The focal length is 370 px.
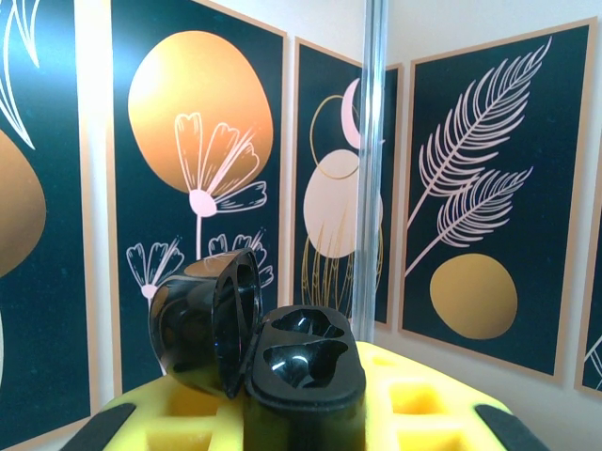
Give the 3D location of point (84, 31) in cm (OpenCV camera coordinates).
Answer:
(-27.4, -25.0, 47.0)

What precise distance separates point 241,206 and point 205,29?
0.29 m

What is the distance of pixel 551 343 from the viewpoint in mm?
671

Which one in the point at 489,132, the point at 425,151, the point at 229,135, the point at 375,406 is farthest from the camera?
the point at 425,151

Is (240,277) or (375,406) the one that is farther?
(240,277)

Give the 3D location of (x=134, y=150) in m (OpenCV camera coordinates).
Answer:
(-0.234, -0.110, 0.528)

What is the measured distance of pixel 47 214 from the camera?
0.46 metres

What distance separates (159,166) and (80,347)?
0.901 feet

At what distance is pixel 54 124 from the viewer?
0.46 meters

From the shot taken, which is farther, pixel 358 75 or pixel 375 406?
pixel 358 75

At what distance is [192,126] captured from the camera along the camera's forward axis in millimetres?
587

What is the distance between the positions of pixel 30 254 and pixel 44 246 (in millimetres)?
17

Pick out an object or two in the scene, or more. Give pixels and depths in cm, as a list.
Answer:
- black charging case (307,362): 7.2 cm

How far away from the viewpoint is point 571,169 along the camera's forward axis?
0.63m

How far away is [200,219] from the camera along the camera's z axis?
613mm

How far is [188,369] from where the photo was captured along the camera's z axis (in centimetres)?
6.1

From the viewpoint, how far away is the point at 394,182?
2.873 ft

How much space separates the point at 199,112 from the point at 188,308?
23.01 inches
